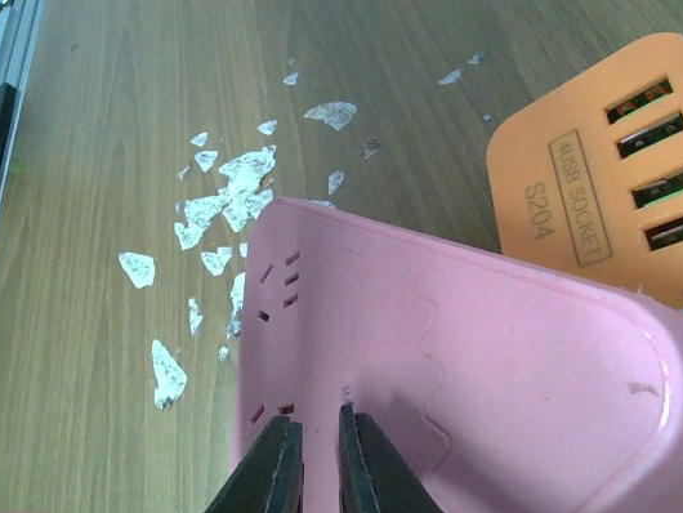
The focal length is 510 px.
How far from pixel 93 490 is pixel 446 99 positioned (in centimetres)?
20.8

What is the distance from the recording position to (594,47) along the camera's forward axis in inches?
6.57

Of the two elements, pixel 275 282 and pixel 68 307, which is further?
pixel 68 307

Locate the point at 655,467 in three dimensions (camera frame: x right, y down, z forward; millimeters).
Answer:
(39, 26, 63)

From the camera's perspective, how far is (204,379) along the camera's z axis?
19.2 cm

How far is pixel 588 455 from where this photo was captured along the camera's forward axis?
69 millimetres

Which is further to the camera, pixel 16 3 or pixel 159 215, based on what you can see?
pixel 16 3

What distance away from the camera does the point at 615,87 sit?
4.32 inches

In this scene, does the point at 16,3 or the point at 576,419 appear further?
the point at 16,3

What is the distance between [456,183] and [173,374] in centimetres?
13.3

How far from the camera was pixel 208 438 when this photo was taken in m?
0.180

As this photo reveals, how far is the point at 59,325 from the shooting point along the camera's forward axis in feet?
0.850

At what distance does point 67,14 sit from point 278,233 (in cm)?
44.2

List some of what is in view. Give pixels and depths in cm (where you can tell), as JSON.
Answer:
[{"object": "pink block", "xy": [486, 384], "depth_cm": 8.5}, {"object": "orange USB socket", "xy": [602, 152]}]

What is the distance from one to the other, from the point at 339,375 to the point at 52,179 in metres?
0.305

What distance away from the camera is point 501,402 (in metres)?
0.082

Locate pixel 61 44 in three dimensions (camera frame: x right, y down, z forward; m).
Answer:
(-0.250, -0.189, 0.440)

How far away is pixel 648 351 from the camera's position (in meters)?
0.067
